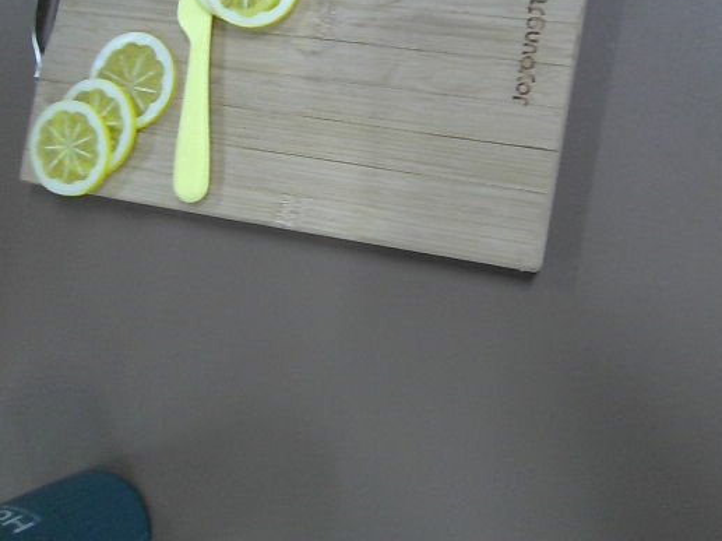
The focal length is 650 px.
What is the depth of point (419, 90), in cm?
35.2
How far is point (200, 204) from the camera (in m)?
0.376
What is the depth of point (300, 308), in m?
0.375
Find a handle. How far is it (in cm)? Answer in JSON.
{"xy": [193, 134], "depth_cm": 37.3}
